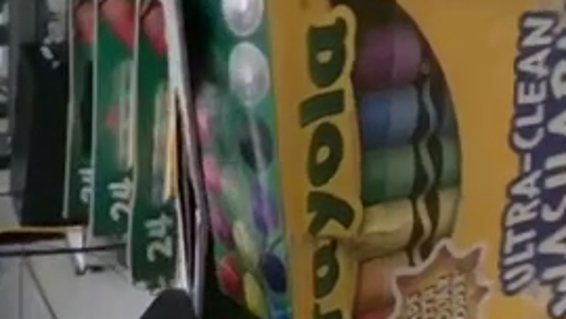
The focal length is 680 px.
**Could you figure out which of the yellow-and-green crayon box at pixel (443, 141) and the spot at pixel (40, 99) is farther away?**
The spot at pixel (40, 99).

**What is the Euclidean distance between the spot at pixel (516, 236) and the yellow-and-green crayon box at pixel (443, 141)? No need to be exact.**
Roughly 25 mm.

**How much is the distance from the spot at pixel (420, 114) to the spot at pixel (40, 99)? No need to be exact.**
Roughly 2064 mm.

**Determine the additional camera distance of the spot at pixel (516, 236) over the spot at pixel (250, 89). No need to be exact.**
Roughly 26 mm.

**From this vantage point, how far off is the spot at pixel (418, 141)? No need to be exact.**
Roughly 121 mm.

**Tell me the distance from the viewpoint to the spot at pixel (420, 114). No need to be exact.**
Roughly 120 mm.

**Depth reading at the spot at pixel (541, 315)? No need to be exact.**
Roughly 140 mm.

